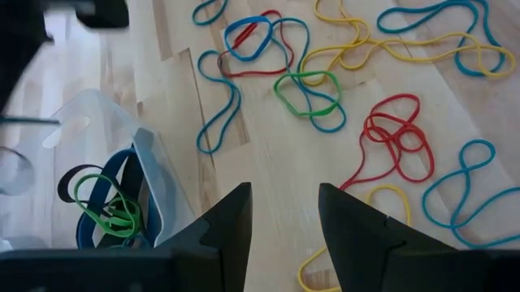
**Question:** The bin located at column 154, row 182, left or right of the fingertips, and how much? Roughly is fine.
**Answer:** Lining my fingers up with the bin located at column 154, row 182 takes a sideways move of 0.11m to the left.

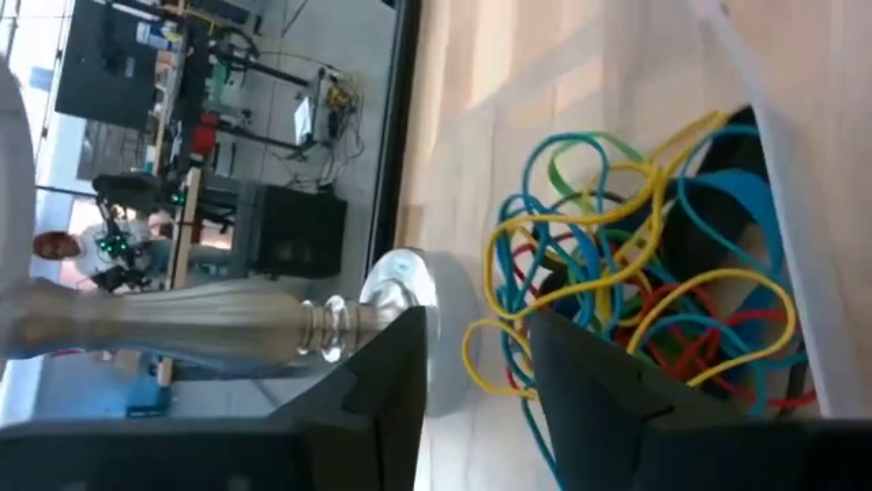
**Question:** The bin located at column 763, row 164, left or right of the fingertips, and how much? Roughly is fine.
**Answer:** Lining my fingers up with the bin located at column 763, row 164 takes a sideways move of 0.10m to the right.

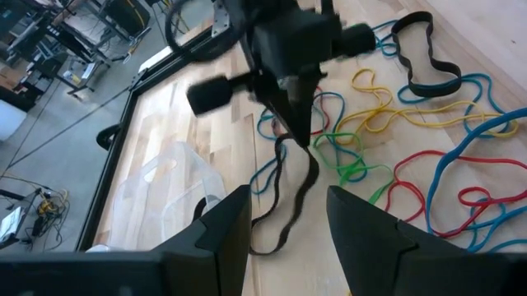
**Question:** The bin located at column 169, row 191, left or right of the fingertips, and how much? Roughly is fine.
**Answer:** Lining my fingers up with the bin located at column 169, row 191 takes a sideways move of 0.18m to the left.

